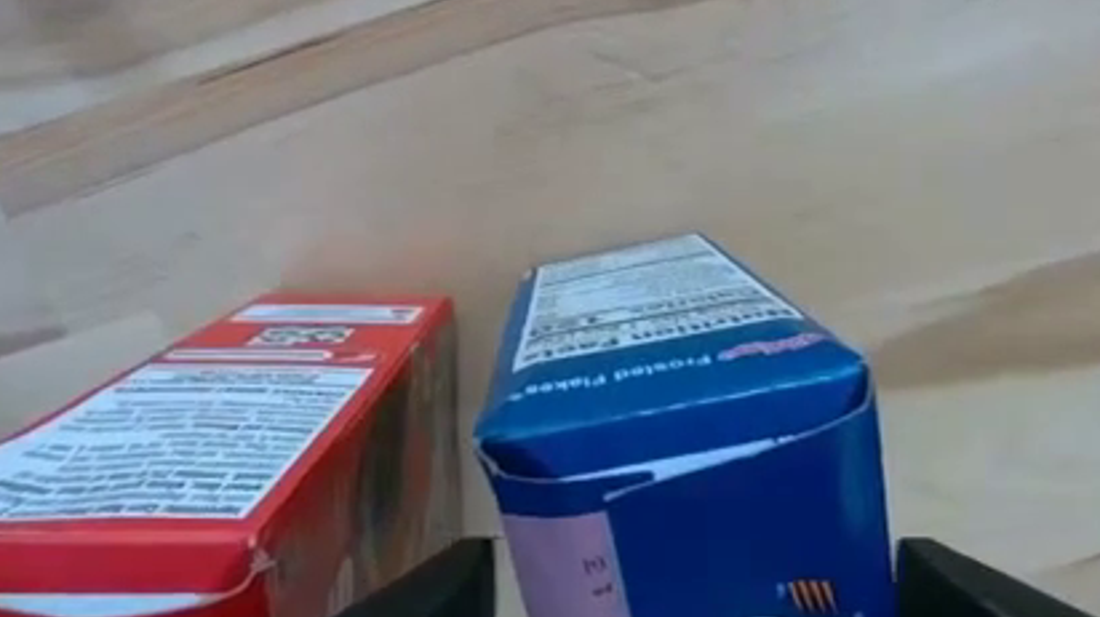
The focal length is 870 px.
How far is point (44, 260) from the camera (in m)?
0.20
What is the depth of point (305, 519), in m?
0.10
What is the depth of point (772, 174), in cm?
19.9
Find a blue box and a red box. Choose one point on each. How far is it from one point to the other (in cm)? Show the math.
Blue box: at (700, 556), depth ~ 8.7 cm
Red box: at (169, 519), depth ~ 9.0 cm
Offset in the image plane ~ 5.6 cm
Depth offset = 9.0 - 8.7 = 0.3 cm
Straight-line distance = sqrt(offset in the image plane**2 + depth offset**2) = sqrt(5.6**2 + 0.3**2) = 5.6 cm
